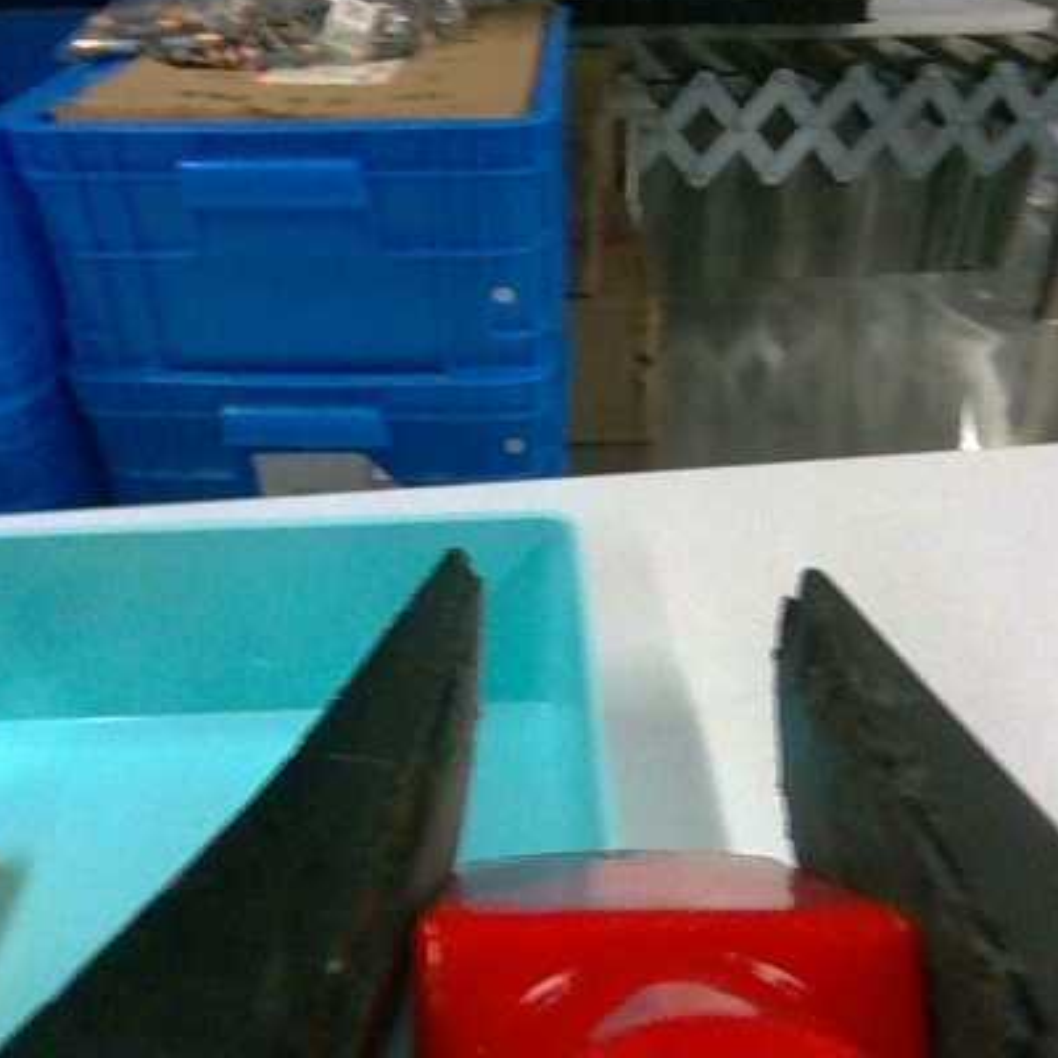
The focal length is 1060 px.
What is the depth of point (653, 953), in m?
0.07
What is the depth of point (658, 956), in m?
0.07
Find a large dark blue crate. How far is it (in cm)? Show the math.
Pixel: (230, 246)
Opposite edges: (54, 250), (562, 186)
Span in the image = sqrt((562 - 54)^2 + (250 - 186)^2) = 512 px
Real span: about 30.7 cm
Depth = focal length * real span / span in the image = 1060 * 30.7 / 512 = 63.6 cm
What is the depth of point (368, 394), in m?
0.67
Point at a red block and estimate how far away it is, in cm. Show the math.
Pixel: (621, 953)
Opposite edges: (415, 955), (919, 955)
Span in the image = 919 - 415 = 504 px
Real span: about 3.2 cm
Depth = focal length * real span / span in the image = 1060 * 3.2 / 504 = 6.7 cm
